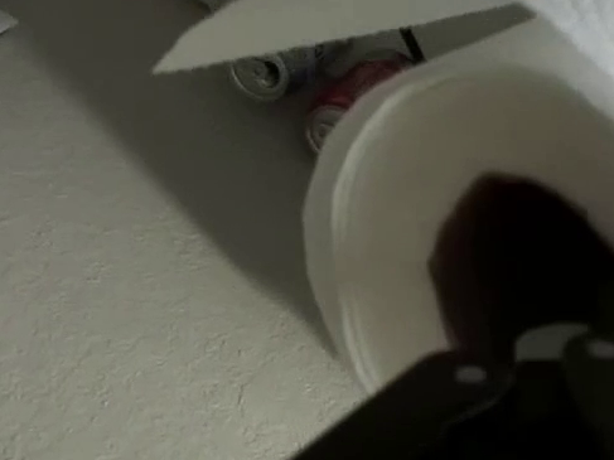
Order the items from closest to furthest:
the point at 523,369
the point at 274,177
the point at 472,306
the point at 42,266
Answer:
the point at 523,369 → the point at 472,306 → the point at 42,266 → the point at 274,177

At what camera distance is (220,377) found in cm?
59.7

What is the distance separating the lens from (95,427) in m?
0.552

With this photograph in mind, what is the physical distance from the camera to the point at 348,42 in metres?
0.820

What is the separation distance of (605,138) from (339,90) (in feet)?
2.032

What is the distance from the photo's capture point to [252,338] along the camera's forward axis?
62.6cm

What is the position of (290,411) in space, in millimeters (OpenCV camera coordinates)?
(-8, 113, 592)

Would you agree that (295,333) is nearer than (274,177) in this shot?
Yes

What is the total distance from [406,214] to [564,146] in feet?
0.121

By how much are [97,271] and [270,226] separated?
0.129 meters

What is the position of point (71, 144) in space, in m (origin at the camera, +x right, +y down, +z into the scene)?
(-0.163, -0.062, 0.710)

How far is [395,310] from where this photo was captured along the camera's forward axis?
18.6cm

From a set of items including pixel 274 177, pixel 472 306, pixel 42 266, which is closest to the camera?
pixel 472 306

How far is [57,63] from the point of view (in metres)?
0.769

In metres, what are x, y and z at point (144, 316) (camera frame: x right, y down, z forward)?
(-0.098, 0.054, 0.615)

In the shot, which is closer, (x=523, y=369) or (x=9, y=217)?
(x=523, y=369)

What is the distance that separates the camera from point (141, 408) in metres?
0.568

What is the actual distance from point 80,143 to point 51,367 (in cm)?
19.9

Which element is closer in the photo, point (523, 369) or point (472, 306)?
point (523, 369)

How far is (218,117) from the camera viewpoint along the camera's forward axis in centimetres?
77.4

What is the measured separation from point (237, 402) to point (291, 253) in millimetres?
137

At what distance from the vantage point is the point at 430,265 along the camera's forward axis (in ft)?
0.589
